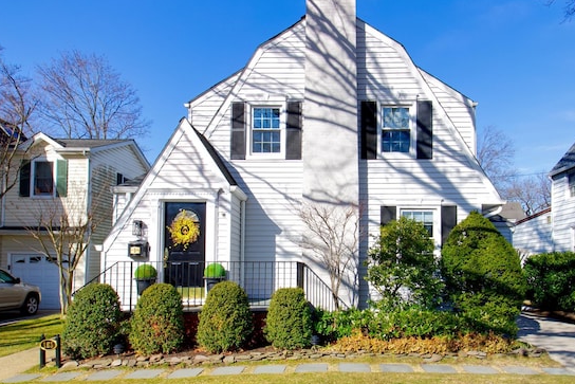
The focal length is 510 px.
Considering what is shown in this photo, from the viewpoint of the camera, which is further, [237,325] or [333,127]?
[333,127]

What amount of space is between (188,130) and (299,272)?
4.13m

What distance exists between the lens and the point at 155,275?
1066 cm

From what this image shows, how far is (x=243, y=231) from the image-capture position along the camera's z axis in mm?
12294

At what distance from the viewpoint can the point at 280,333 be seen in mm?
9140

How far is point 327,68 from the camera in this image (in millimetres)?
12529

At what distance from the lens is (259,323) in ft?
32.1

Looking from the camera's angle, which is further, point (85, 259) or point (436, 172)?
point (85, 259)

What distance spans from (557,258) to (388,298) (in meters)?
6.74

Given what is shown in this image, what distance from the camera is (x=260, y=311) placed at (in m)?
9.88

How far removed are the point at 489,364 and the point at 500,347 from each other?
0.62 meters

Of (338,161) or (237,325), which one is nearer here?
(237,325)

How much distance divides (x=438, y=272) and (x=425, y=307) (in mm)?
930

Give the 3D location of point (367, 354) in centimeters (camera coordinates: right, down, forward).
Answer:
(138, 282, 890)

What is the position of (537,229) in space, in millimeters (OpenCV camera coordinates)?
(12521, 1846, 25706)

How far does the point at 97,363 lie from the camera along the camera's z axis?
345 inches

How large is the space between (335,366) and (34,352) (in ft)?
19.9

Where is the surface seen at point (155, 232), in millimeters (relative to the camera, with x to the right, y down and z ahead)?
(-2904, 885, 11164)

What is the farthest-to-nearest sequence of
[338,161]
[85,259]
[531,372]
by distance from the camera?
[85,259], [338,161], [531,372]

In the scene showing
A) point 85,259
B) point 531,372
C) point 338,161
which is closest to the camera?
point 531,372

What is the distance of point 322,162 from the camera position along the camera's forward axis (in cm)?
1231

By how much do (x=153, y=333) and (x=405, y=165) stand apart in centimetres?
708

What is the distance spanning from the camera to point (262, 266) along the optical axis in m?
12.4
